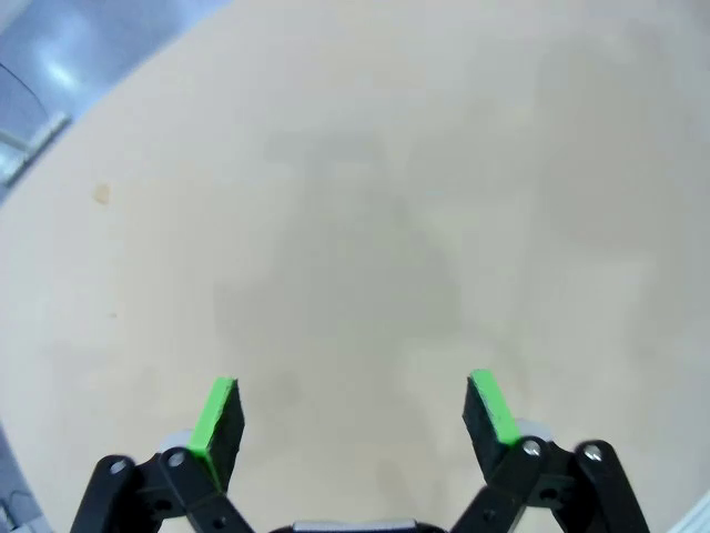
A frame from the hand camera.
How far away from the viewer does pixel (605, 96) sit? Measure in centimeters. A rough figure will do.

25

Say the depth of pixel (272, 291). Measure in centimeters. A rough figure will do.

26

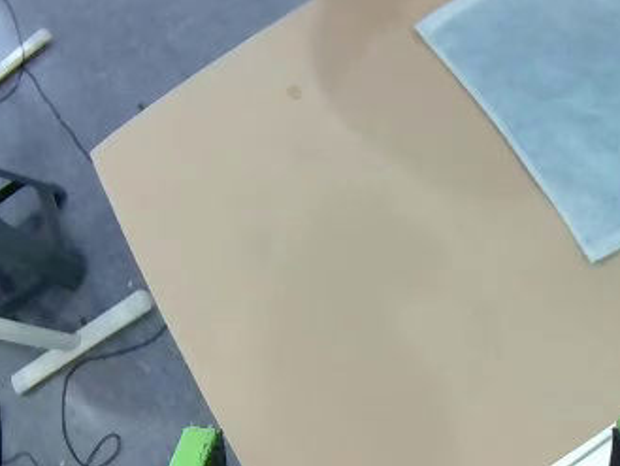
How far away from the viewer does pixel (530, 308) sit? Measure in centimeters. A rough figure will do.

65

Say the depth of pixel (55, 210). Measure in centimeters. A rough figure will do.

191

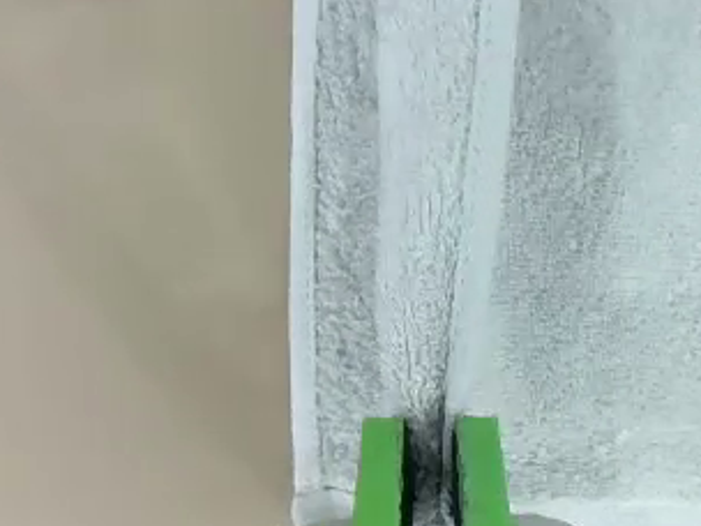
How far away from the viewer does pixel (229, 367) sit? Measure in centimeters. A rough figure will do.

21

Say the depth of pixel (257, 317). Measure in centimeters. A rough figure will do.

21

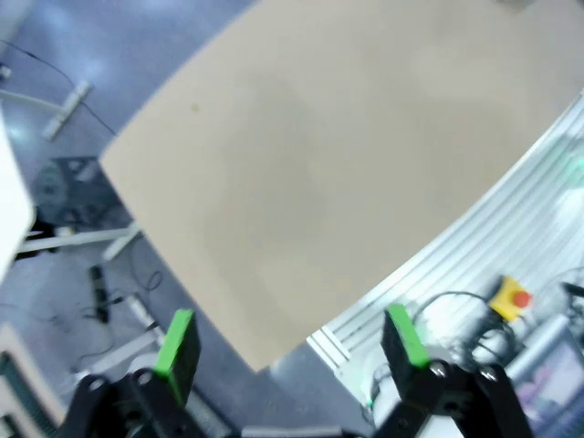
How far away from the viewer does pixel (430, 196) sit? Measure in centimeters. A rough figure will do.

56

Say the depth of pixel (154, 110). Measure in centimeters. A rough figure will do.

65

